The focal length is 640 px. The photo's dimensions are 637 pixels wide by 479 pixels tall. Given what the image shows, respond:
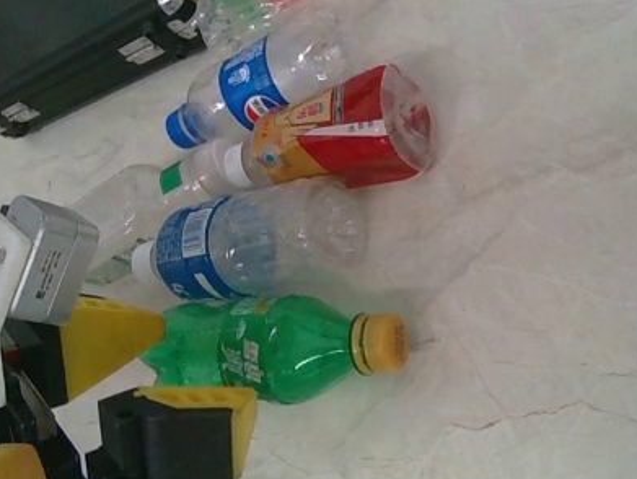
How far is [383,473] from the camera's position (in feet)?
1.110

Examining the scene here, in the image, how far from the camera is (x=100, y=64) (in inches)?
21.53

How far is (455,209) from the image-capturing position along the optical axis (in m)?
0.360

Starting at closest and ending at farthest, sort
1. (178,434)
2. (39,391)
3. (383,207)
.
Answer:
(178,434) → (39,391) → (383,207)

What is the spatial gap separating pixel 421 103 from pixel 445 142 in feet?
0.089

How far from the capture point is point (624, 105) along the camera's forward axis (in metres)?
0.320

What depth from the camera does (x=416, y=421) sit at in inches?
13.25

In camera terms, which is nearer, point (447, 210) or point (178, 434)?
point (178, 434)

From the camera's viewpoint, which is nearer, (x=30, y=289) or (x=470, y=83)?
(x=30, y=289)

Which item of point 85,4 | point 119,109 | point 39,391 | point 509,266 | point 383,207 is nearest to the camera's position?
point 39,391

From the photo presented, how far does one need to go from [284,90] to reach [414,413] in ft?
0.688

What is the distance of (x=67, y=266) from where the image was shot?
0.845 feet

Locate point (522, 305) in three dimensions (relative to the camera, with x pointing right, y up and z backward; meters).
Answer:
(0.104, -0.034, -0.322)

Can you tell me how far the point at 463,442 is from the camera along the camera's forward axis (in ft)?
1.045

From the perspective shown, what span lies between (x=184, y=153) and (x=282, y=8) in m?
0.144

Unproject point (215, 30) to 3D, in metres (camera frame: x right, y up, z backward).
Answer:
(-0.073, 0.150, -0.461)

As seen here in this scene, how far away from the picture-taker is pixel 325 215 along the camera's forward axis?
35.7 cm

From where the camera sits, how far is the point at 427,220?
1.207ft

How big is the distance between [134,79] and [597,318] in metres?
0.440

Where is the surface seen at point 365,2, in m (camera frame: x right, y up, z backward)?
(0.032, 0.160, -0.429)

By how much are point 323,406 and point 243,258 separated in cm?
9.8

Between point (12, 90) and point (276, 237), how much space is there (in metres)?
0.368

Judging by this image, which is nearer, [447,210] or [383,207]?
[447,210]
